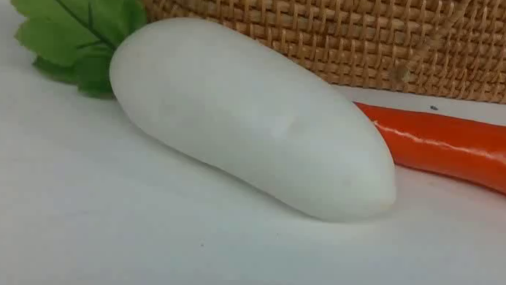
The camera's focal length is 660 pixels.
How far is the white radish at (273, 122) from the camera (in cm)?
27.2
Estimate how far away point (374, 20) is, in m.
0.309
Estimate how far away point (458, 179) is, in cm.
32.8
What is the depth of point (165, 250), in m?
0.244
